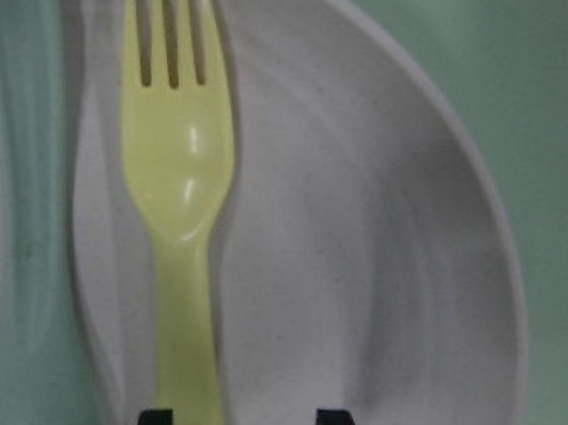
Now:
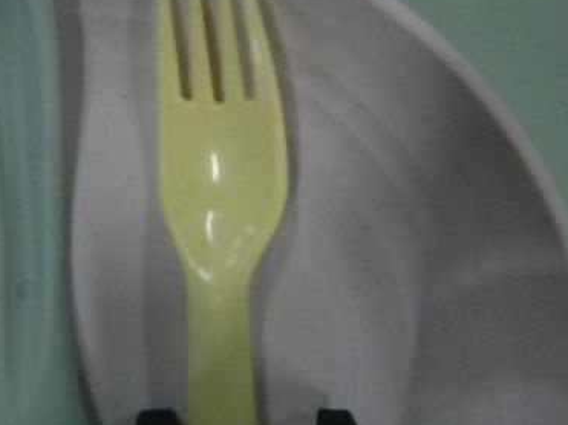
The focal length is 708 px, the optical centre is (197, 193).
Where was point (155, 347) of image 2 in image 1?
[145, 301]
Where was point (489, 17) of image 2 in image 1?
[432, 15]
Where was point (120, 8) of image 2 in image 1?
[115, 6]
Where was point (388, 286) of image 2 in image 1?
[347, 247]
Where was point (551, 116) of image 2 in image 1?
[488, 101]
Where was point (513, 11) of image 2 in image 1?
[453, 10]
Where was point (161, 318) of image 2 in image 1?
[151, 276]
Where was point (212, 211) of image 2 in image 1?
[194, 181]
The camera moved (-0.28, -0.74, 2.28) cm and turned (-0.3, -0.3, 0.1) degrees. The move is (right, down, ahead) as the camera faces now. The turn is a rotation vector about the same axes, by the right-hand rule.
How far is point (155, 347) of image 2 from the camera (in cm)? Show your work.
In image 1: (145, 301)
Lens distortion: small
Corrected for the turn = (145, 301) rotated by (0.3, 0.3, -0.1) degrees = (149, 297)
Disparity in y = 297 - 347 = -50 px
Pixels from centre = 297 - 193 = 104 px
Depth = (focal length * move down - pixels from centre * move ahead) / disparity = (708 * (-0.74) - 104 * 2.28) / (-50) = (-523.92 - 237.12) / (-50) = -761.04 / (-50) = 15.2 cm
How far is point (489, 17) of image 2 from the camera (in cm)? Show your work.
In image 1: (432, 15)
Lens distortion: small
Corrected for the turn = (432, 15) rotated by (0.3, 0.3, -0.1) degrees = (436, 10)
Disparity in x = 436 - 489 = -53 px
Pixels from centre = 436 - 197 = 239 px
Depth = (focal length * move right - pixels from centre * move ahead) / disparity = (708 * (-0.28) - 239 * 2.28) / (-53) = (-198.24 - 544.92) / (-53) = -743.16 / (-53) = 14.0 cm
